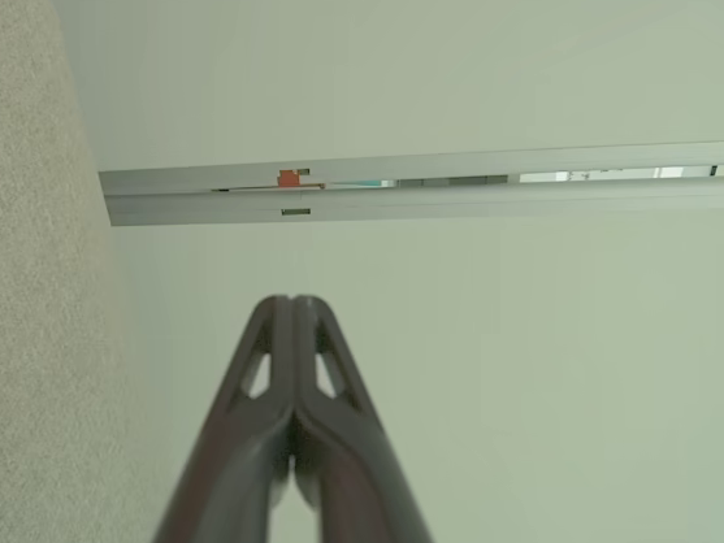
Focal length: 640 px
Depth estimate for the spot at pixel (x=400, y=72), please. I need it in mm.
696 millimetres
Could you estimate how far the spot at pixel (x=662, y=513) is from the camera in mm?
1084 millimetres
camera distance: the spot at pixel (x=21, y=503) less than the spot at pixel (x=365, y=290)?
yes
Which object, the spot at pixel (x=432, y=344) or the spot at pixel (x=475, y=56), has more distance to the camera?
the spot at pixel (x=432, y=344)
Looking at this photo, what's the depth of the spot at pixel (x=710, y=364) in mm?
932 millimetres
